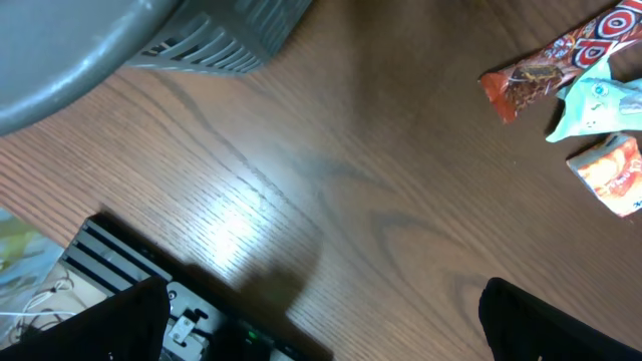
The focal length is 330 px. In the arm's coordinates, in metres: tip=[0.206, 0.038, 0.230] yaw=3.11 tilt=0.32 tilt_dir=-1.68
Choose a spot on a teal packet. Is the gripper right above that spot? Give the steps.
Teal packet: pixel (603, 110)
Where the gripper would land: (316, 181)
Offset right in the image ≈ 0.251 m
Offset up in the image ≈ 0.071 m
Image right, in the arm's axes = (cos(yaw), sin(yaw)) = (cos(3.11), sin(3.11)) = (-1.000, 0.032)
Image up, in the arm's axes = (-sin(yaw), cos(yaw)) = (-0.032, -1.000)
Move = offset right * image right + offset up * image up = 0.251 * (-1.000, 0.032) + 0.071 * (-0.032, -1.000) = (-0.253, -0.063) m
Target = tip + move = (0.206, 0.038) + (-0.253, -0.063) = (-0.047, -0.025) m
Distance to move = sqrt((-0.253)^2 + (-0.063)^2) = 0.261 m
Lined up (within 0.02 m)? 0.261 >= 0.02, so no
